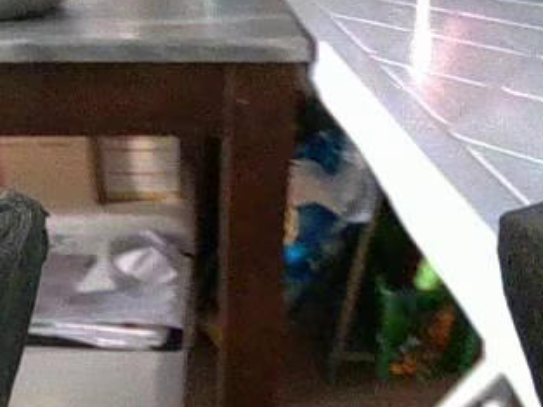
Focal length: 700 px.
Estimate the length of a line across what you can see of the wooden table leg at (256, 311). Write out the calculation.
Actual span ≈ 6.7 cm
Opposite edges: (221, 310), (283, 313)
Span in pixels = √((283 - 221)² + (313 - 310)²) = 62 px
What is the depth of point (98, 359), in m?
1.01
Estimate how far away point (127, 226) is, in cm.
116.1
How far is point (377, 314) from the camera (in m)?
1.18
